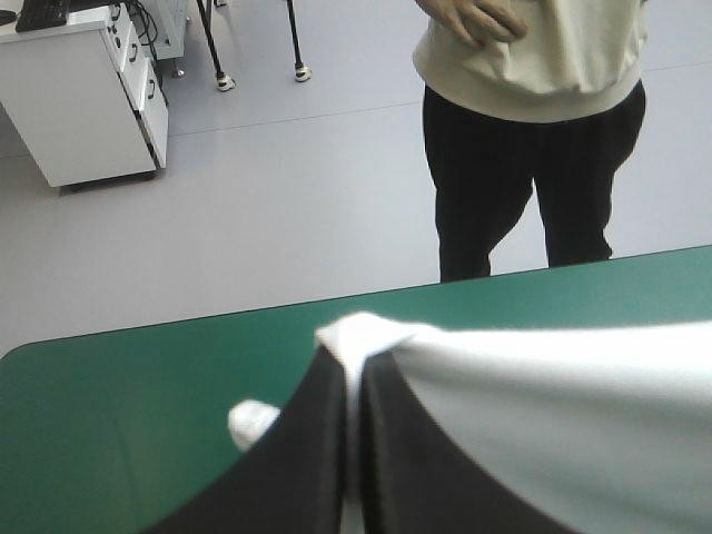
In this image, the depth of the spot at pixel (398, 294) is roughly 24.0 inches.
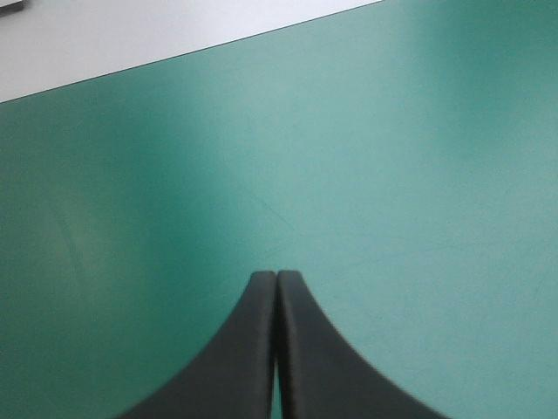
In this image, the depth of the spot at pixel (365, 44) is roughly 24.1 inches.
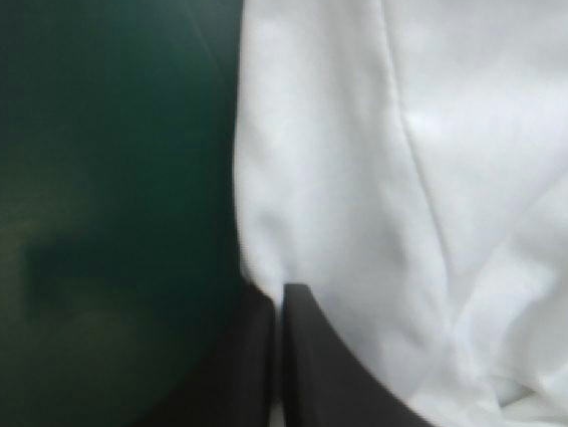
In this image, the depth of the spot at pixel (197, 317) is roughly 4.6 inches.
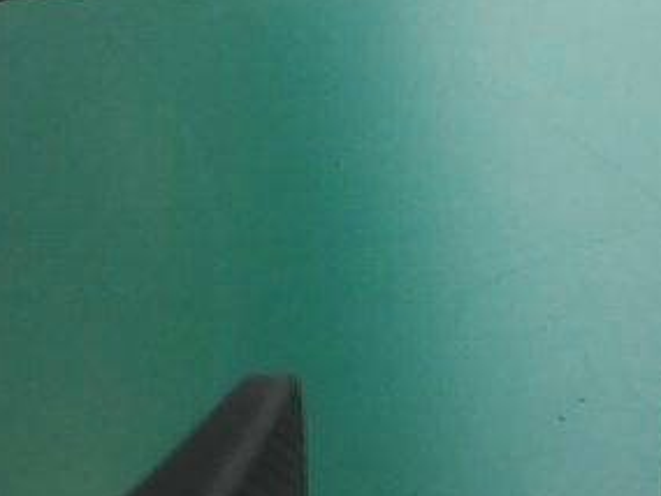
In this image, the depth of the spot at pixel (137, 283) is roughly 24.6 inches.
